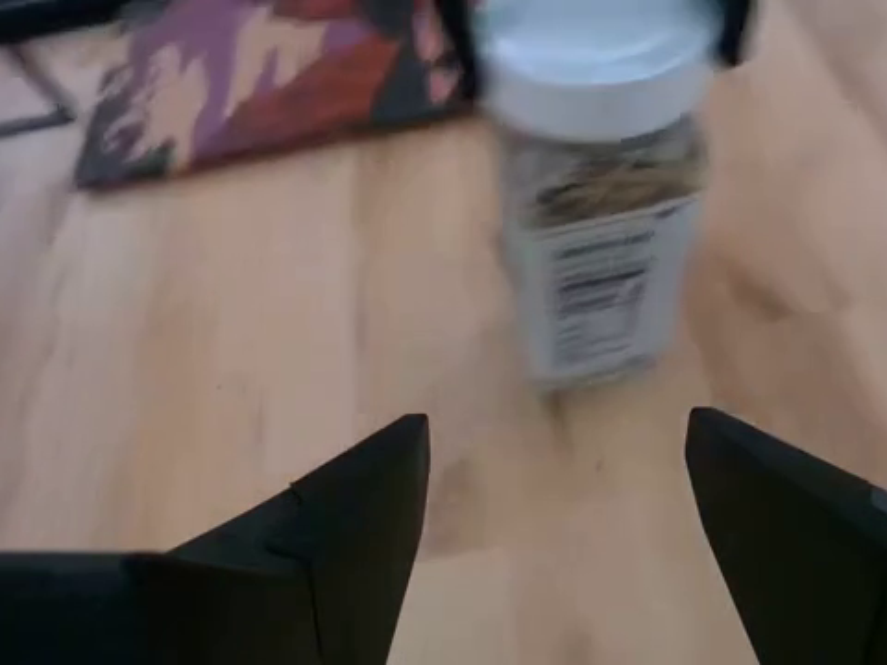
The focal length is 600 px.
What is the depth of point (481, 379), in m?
0.21
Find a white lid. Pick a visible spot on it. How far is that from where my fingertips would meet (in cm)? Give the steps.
Where the fingertips would meet: pixel (563, 443), depth ≈ 11.0 cm
White lid: pixel (599, 71), depth ≈ 10.3 cm
Forward = object depth - fingertip depth = 10.3 - 11.0 = -0.7 cm
Right of the fingertips ≈ 0.6 cm
Down from the fingertips ≈ -6.5 cm
Total distance = √(forward² + right² + down²) = √((-0.7)² + 0.6² + (-6.5)²) = 6.6 cm
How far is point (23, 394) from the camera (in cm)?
22.8
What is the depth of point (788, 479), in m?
0.08
